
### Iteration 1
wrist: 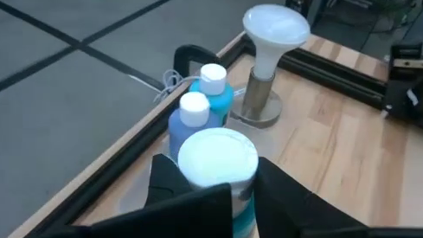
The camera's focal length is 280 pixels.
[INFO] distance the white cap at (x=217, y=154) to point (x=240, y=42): 54 centimetres
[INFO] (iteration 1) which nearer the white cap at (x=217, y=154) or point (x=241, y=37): the white cap at (x=217, y=154)
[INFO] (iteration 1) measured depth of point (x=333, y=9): 223 centimetres

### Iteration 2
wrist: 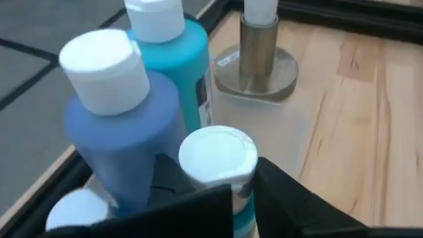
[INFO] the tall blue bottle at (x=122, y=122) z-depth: 11 centimetres
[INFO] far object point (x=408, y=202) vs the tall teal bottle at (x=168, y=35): point (x=408, y=202)
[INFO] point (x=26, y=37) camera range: 205 centimetres

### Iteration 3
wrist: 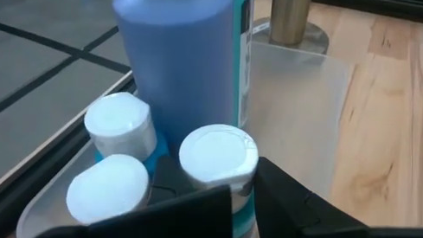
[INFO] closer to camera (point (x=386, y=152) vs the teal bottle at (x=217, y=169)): the teal bottle at (x=217, y=169)
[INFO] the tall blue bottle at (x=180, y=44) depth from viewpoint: 11 centimetres
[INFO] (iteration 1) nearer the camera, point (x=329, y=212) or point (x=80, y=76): point (x=329, y=212)
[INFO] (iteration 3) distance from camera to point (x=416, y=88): 27 centimetres

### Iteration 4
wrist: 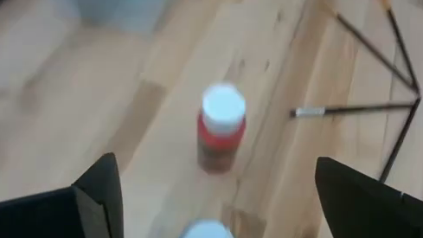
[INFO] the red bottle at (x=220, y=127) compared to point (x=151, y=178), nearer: the red bottle at (x=220, y=127)

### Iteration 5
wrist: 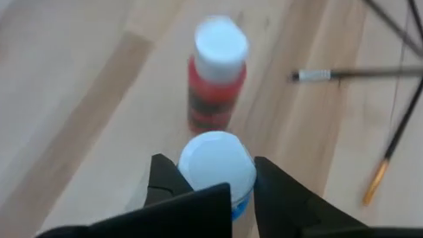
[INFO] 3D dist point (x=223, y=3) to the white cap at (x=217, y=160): 23 centimetres
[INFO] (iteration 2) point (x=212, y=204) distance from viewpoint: 6 centimetres

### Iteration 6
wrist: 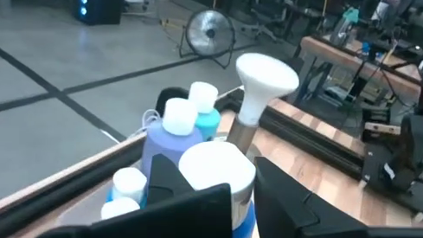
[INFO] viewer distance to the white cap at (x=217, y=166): 9 centimetres
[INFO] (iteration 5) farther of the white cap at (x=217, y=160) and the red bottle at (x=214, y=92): the red bottle
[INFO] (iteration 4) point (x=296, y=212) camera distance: 24 centimetres
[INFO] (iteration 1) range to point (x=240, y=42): 60 centimetres
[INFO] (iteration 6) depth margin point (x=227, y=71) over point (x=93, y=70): 79 centimetres
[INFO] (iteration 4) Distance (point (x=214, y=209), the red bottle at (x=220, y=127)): 10 centimetres
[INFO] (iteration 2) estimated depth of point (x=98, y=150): 11 centimetres
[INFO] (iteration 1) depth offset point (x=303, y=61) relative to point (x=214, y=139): 49 centimetres
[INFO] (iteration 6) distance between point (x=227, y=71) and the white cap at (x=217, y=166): 311 centimetres
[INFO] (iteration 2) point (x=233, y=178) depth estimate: 9 centimetres
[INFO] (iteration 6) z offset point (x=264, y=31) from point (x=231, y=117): 352 centimetres
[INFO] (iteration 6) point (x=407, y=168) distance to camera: 46 centimetres
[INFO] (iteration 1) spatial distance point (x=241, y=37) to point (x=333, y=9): 200 centimetres
